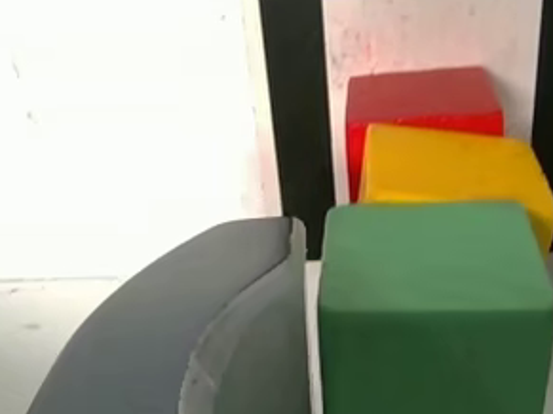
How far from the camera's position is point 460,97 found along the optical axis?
0.657 ft

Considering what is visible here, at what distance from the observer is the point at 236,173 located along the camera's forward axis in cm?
24.6

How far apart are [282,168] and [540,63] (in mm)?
84

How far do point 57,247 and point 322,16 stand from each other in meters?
0.123

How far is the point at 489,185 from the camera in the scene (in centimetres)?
16.3

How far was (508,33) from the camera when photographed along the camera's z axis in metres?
0.217

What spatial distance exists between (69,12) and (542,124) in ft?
0.478

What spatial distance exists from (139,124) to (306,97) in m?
0.054

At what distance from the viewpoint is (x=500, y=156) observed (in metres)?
0.177

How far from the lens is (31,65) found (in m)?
0.237

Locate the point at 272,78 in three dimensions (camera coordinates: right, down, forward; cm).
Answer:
(-0.1, -3.8, 23.1)

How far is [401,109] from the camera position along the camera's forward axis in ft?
0.653

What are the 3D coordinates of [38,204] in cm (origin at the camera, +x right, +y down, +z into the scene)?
(-8.2, -0.1, 25.9)

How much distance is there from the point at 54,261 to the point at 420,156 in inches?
5.93

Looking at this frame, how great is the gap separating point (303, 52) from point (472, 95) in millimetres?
53

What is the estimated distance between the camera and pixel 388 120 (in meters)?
0.194

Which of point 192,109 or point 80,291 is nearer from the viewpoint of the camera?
point 192,109

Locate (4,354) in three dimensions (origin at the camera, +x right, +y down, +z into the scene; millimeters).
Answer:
(-108, 59, 292)

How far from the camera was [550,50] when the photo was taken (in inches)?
8.58
